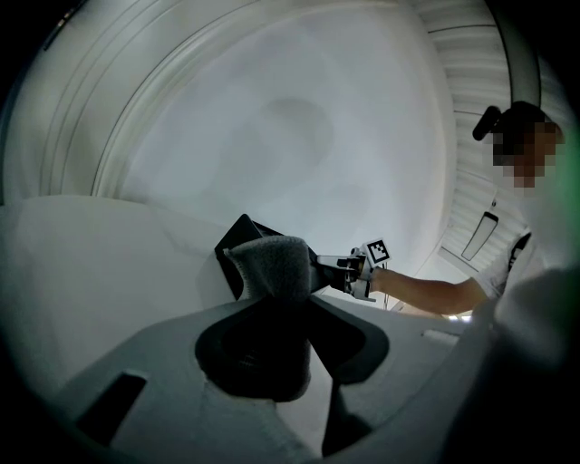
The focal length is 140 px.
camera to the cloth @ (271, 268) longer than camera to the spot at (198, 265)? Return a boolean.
False

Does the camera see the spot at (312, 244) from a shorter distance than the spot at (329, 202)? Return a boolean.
False

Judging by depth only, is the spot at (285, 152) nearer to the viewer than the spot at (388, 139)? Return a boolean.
True

